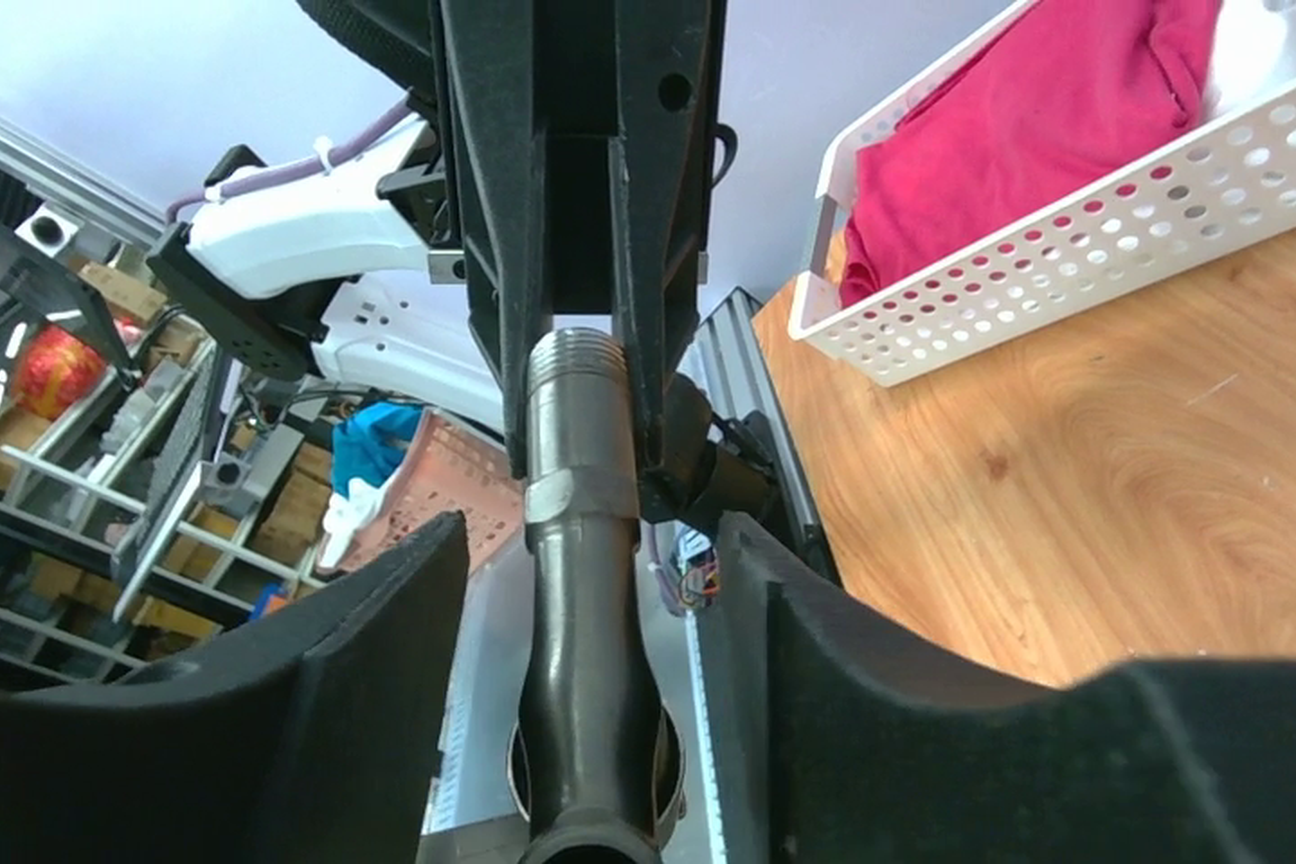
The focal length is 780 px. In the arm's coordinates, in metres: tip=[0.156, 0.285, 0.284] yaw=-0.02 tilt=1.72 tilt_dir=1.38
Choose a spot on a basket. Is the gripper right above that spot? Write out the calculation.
Basket: pixel (1278, 162)
Where the gripper would land: below the picture
Gap right in the picture: about 0.187 m
Gap up in the picture: about 0.221 m
Picture right, in the arm's axes = (cos(yaw), sin(yaw)) = (cos(-0.02), sin(-0.02)) = (1.000, -0.020)
Picture up, in the arm's axes = (-sin(yaw), cos(yaw)) = (0.020, 1.000)
Move = gap right * picture right + gap up * picture up = 0.187 * (1.000, -0.020) + 0.221 * (0.020, 1.000) = (0.191, 0.217) m
Target = tip + move = (0.156, 0.285) + (0.191, 0.217) = (0.347, 0.502) m
Distance to move = sqrt(0.191^2 + 0.217^2) = 0.289 m
Lined up (within 0.02 m)? 0.289 >= 0.02, so no
